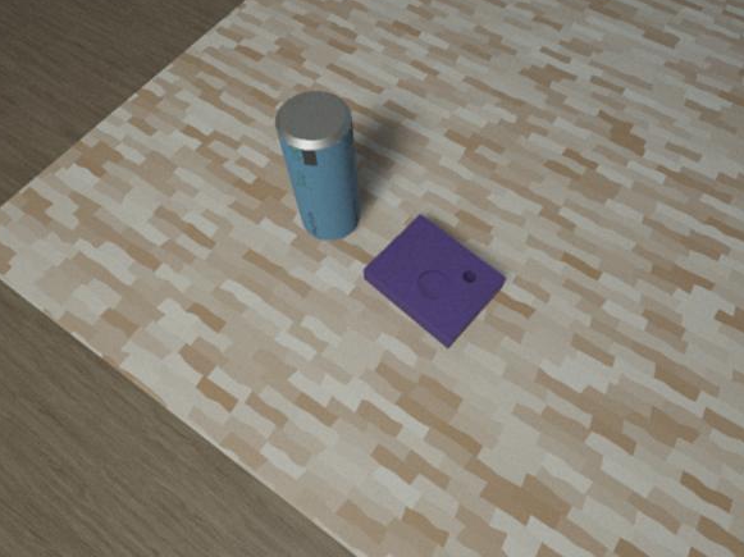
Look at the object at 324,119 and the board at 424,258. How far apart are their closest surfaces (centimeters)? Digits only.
3.7
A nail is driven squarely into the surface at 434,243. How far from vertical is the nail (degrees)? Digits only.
0
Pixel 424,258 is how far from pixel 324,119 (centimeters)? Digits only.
14.4
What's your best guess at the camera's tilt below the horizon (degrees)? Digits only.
65
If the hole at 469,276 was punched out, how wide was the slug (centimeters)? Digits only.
1.1
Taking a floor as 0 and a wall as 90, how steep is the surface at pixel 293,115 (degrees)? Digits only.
0
